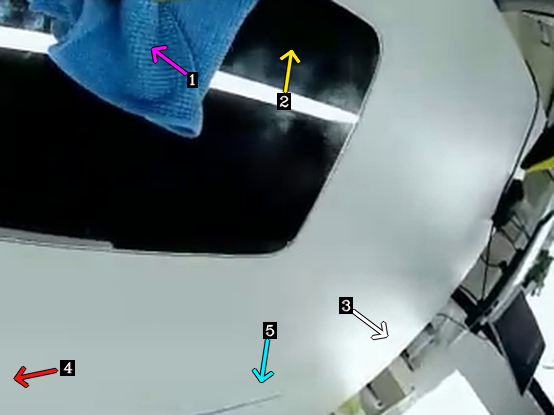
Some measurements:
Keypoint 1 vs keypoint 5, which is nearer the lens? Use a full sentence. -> When keypoint 1 and keypoint 5 are compared by distance to the camera, the closer is keypoint 1.
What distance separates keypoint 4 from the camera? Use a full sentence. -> In this image, the depth of keypoint 4 is roughly 0.219 m.
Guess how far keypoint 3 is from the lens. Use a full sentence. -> From the lens, keypoint 3 is about 0.621 m away.
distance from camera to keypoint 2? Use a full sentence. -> The depth at keypoint 2 is 0.164 m.
